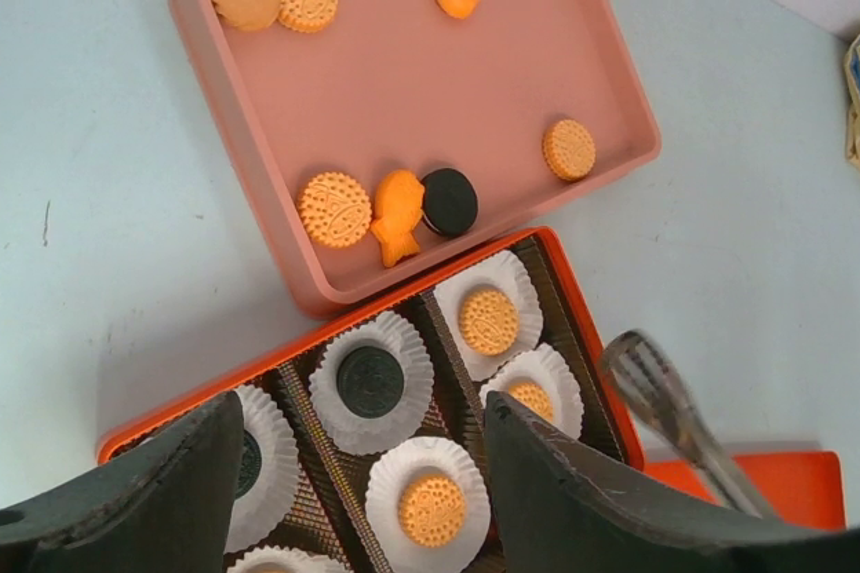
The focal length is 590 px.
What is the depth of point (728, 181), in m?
0.592
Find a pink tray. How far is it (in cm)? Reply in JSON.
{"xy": [419, 90], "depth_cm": 42.1}
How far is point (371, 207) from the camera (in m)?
0.394
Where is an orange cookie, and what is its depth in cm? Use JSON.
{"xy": [334, 199], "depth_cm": 37.0}
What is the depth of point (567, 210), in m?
0.495
